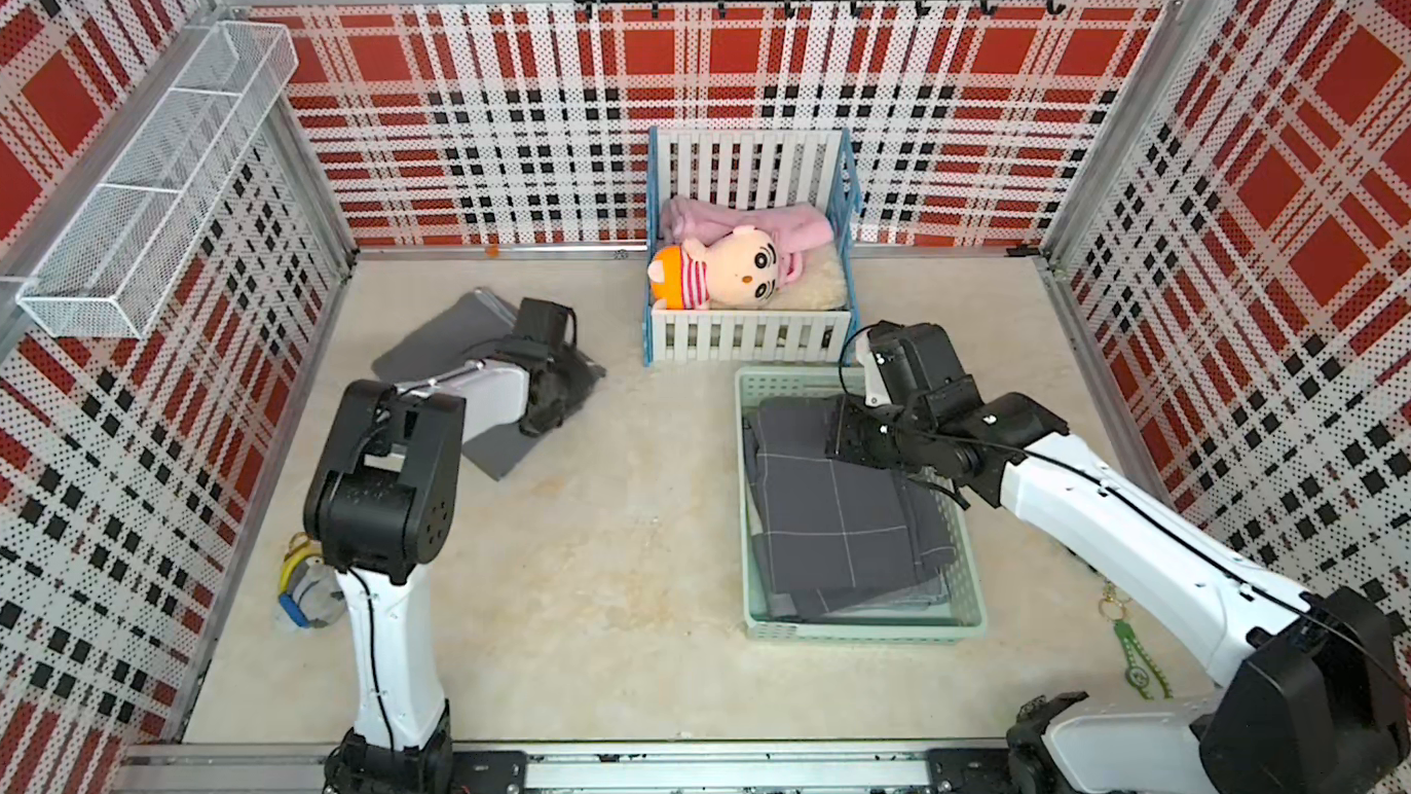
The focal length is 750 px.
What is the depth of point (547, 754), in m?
0.784
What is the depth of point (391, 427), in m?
0.601
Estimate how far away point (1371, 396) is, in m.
0.720
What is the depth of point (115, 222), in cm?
71.8
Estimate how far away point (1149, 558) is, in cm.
47.3
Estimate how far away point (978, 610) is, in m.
0.790
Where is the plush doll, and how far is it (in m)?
(744, 266), 1.016 m
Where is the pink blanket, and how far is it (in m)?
(682, 220), 1.077 m
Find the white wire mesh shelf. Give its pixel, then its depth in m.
(110, 269), 0.699 m
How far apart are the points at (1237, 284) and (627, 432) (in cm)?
76.7
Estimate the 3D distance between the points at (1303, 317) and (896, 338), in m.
0.497
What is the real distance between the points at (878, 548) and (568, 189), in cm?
71.1
